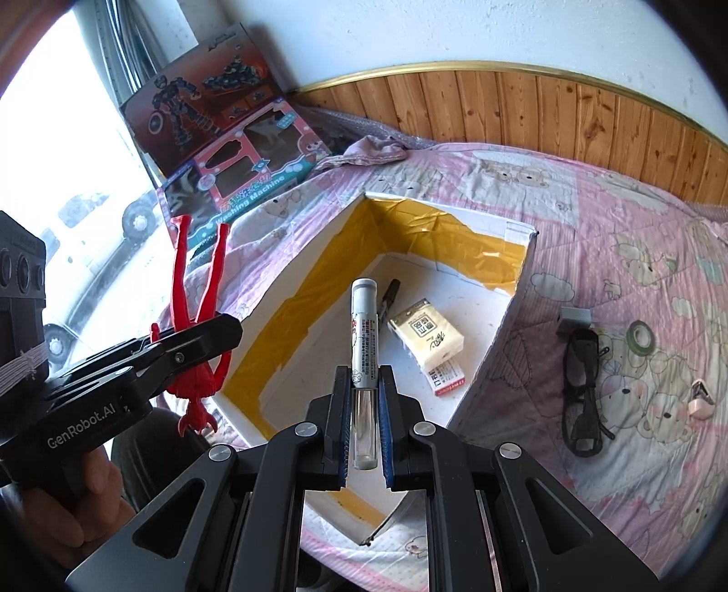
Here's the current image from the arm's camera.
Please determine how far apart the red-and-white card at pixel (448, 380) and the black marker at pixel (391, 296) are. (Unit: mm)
142 millimetres
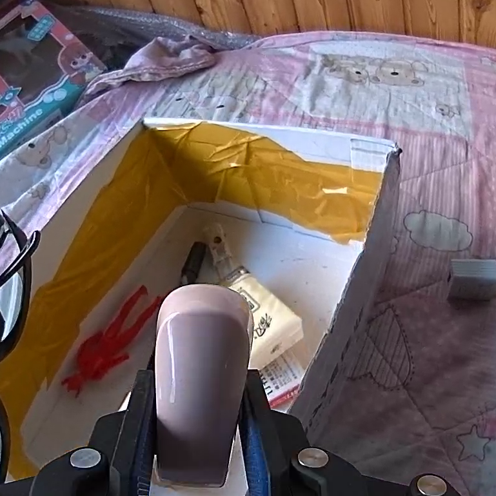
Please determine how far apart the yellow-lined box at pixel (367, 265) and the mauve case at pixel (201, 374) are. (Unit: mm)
148 millimetres
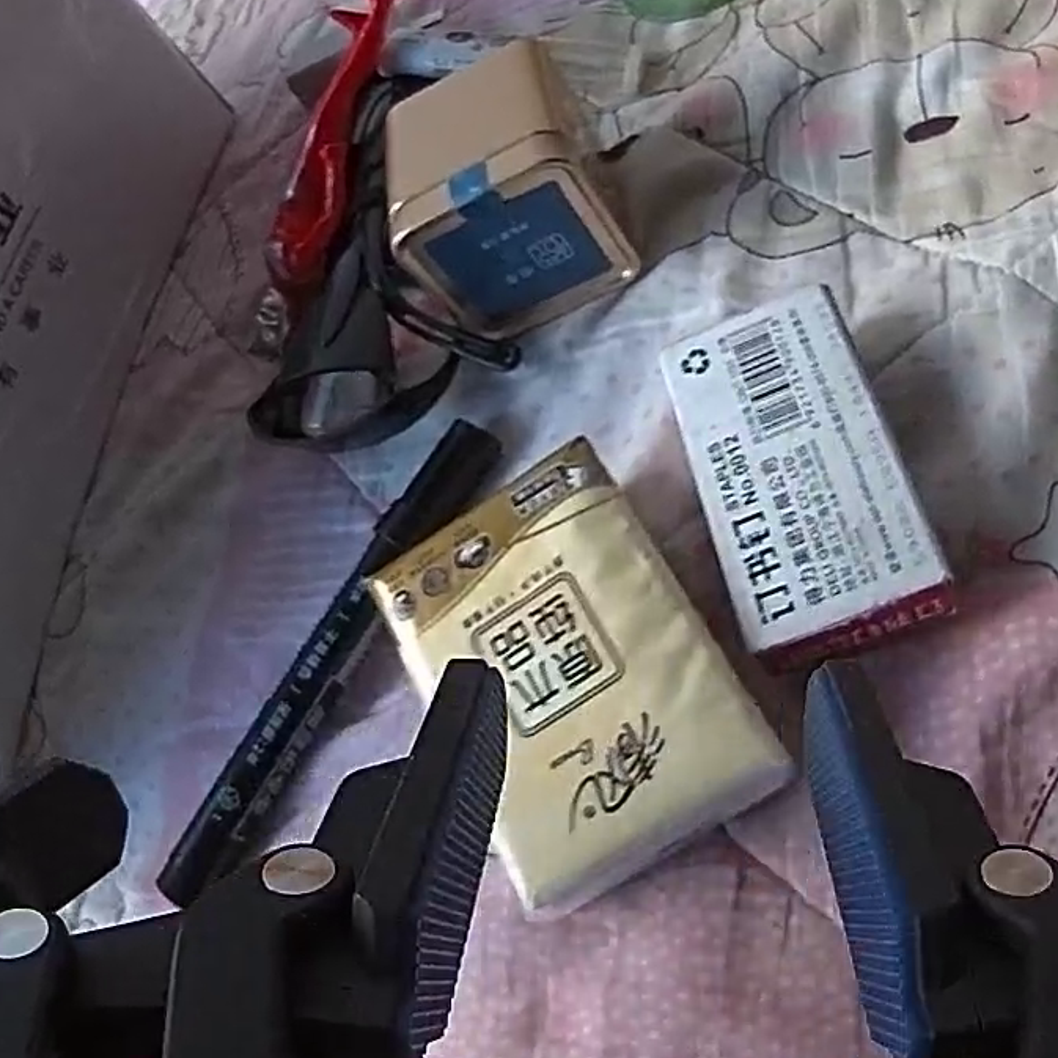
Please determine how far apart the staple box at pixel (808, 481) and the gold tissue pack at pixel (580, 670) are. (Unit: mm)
53 millimetres
